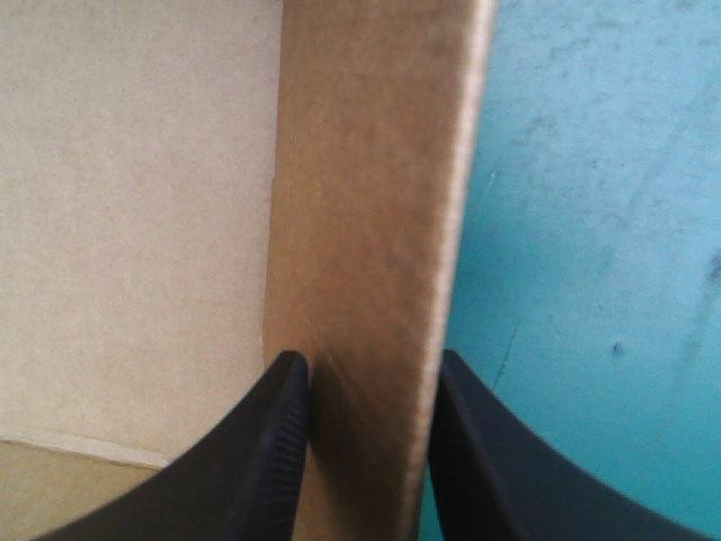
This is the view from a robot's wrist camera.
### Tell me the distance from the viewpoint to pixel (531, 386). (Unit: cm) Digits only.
18.6

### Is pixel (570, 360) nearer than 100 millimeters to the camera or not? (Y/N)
N.

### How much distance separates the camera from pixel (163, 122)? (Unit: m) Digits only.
0.183

